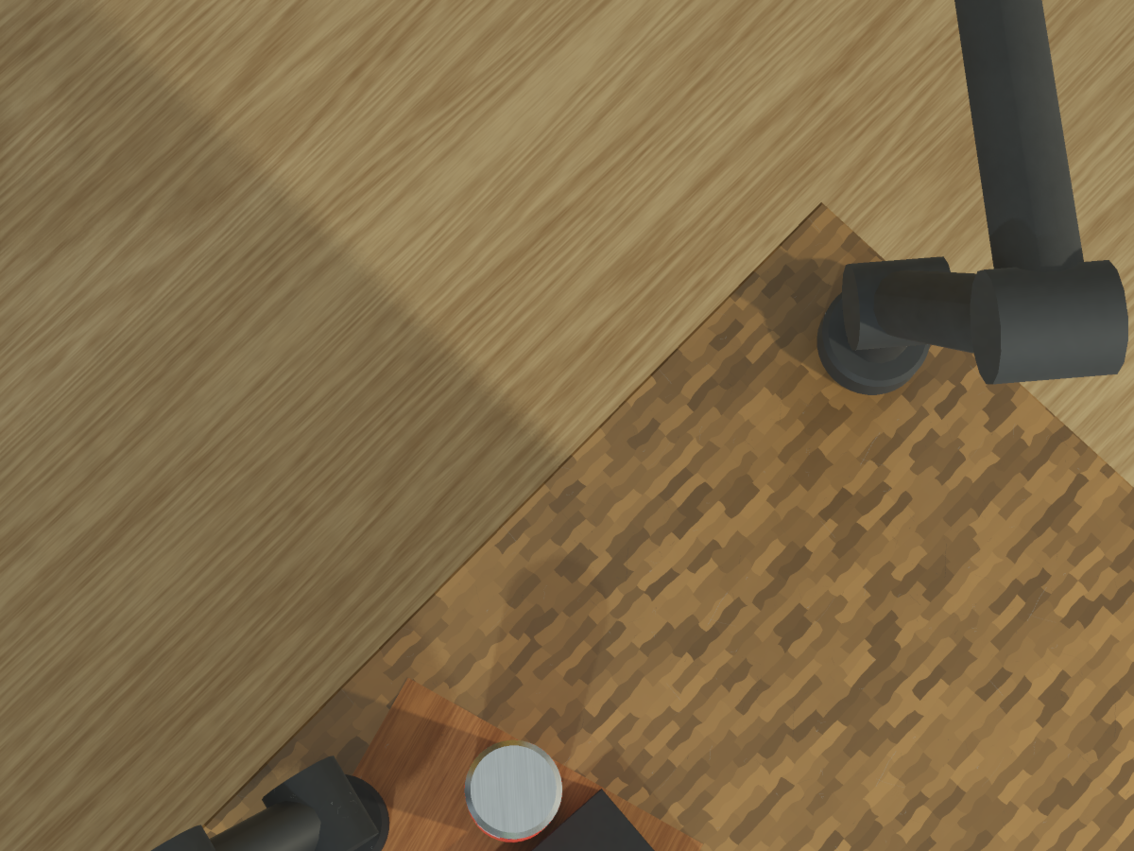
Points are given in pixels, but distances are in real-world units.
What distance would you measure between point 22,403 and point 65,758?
41.3 cm

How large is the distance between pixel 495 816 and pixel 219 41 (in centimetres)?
137.9

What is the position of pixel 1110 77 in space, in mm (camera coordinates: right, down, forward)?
(665, -426, 2532)

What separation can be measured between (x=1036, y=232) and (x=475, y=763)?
0.54 metres

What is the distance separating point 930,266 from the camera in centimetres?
146.5

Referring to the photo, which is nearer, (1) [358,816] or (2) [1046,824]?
(1) [358,816]

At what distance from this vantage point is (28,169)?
2.46m

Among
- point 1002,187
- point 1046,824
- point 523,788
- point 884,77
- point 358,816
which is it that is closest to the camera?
point 1002,187

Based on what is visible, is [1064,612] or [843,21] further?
[843,21]

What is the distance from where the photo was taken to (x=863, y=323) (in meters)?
1.46

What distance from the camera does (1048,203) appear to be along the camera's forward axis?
1.11 meters

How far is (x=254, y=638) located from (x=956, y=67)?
1.09 metres

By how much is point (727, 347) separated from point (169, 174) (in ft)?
3.55

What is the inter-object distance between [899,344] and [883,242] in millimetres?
1024

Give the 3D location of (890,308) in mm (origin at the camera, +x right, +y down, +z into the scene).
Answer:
(218, -79, 1398)

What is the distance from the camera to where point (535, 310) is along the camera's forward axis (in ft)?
8.02

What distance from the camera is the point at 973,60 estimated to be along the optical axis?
3.786ft

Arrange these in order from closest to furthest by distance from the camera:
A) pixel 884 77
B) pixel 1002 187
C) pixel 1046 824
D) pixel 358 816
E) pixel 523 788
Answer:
pixel 1002 187 → pixel 358 816 → pixel 523 788 → pixel 1046 824 → pixel 884 77

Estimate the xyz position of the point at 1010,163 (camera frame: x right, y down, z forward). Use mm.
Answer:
(241, -142, 1125)

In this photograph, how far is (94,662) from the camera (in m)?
2.34

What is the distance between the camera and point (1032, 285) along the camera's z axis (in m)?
1.09

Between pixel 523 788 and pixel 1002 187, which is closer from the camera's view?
pixel 1002 187

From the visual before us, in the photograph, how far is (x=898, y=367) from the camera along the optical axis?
1.56 m
